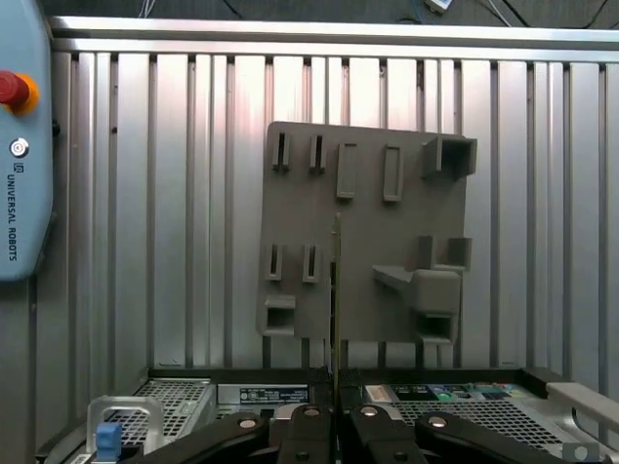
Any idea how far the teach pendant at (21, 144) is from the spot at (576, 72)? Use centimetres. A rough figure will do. 56
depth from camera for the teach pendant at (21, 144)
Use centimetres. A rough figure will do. 35
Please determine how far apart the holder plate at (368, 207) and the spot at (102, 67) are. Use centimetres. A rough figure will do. 31
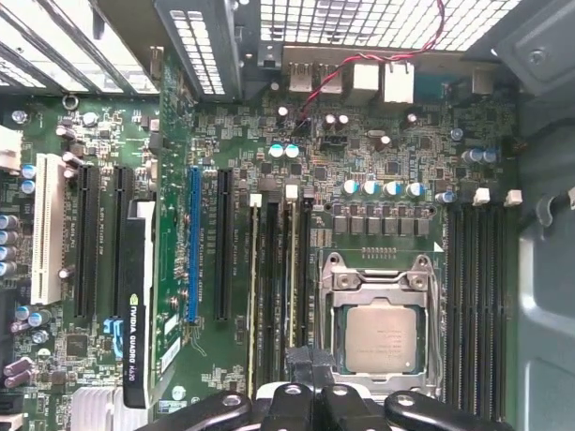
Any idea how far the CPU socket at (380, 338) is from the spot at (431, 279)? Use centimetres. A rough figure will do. 5
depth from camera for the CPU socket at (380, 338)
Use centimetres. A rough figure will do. 22
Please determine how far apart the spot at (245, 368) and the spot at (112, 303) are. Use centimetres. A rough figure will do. 9
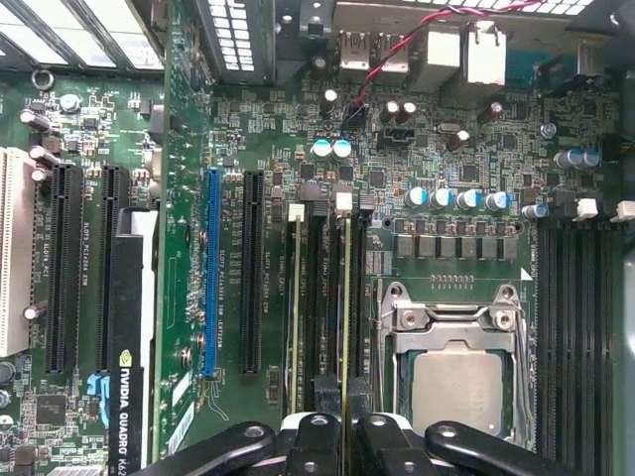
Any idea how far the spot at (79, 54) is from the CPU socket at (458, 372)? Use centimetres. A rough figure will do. 22
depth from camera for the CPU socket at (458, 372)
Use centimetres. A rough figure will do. 18
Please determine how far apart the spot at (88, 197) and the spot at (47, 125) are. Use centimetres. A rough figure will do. 4
